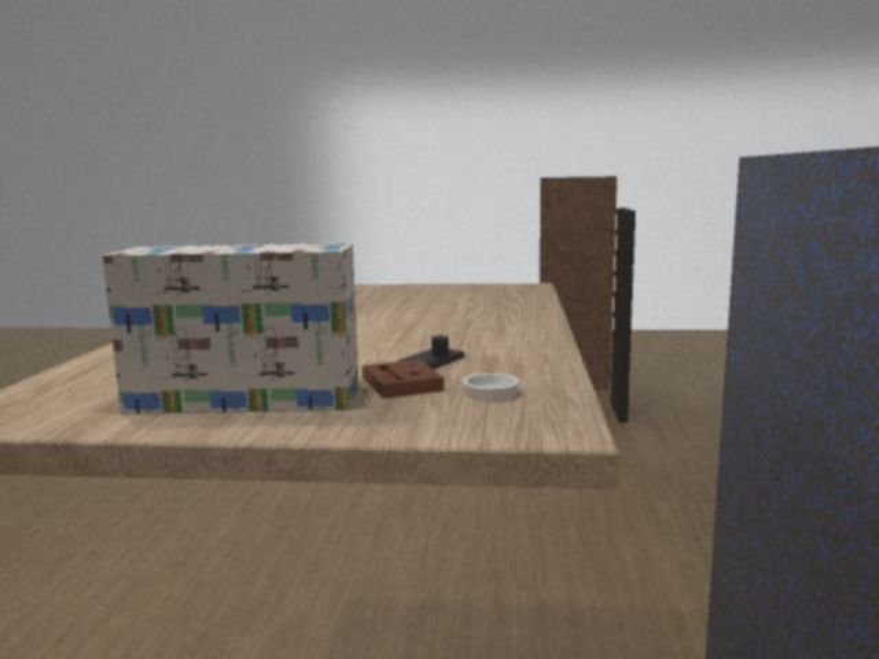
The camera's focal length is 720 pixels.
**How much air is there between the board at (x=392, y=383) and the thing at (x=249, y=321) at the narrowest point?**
About 10 mm.

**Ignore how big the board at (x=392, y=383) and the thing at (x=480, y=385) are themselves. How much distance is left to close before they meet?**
About 18 mm.

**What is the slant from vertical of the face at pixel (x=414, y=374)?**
About 89°.

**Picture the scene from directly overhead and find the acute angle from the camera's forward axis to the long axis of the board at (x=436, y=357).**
About 35°.

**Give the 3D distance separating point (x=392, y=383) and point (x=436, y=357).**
About 123 mm.

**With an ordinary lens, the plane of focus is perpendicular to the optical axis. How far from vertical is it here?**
About 12°.

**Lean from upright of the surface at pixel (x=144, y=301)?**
About 0°.

